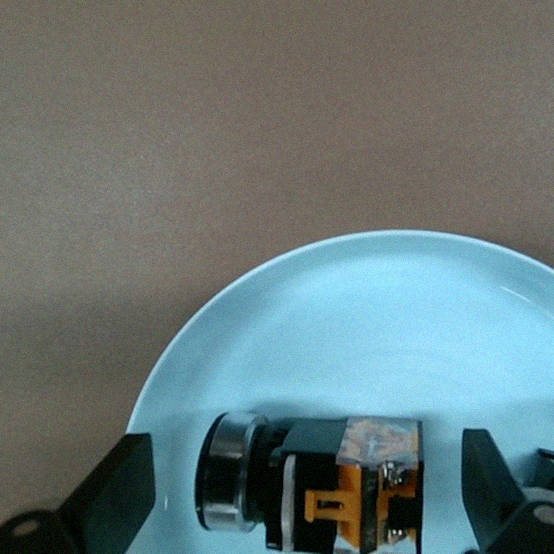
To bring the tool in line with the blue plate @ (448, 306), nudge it right.
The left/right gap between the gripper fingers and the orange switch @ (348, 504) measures 0.012 m to the right.
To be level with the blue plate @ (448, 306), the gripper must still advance 0.014 m.
